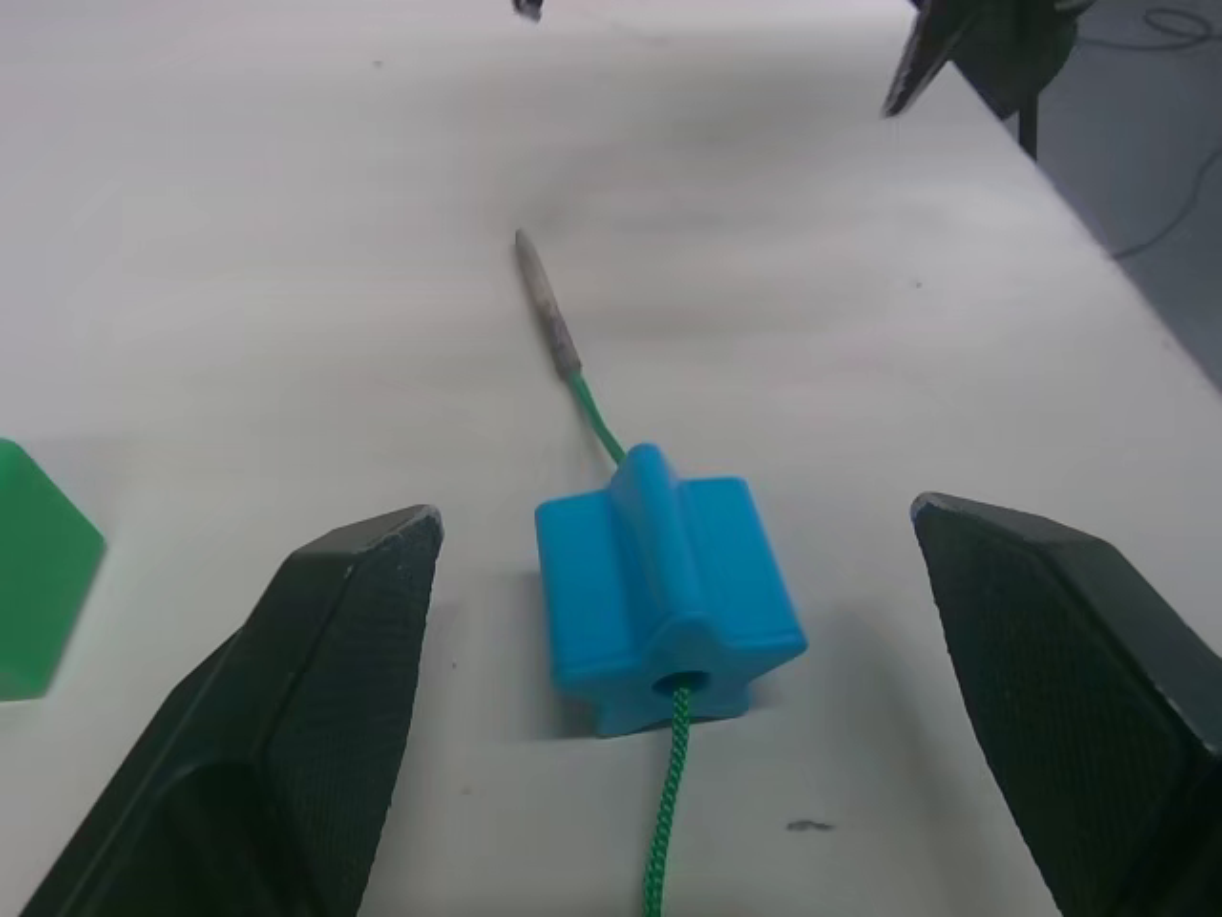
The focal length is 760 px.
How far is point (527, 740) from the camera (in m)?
0.106
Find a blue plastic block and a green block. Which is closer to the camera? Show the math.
Blue plastic block: at (663, 587), depth ≈ 9.1 cm
Green block: at (52, 545), depth ≈ 11.6 cm
Depths: 9.1 < 11.6
Closer to the camera: blue plastic block
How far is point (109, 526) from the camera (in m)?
0.134
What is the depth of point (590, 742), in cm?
10.5
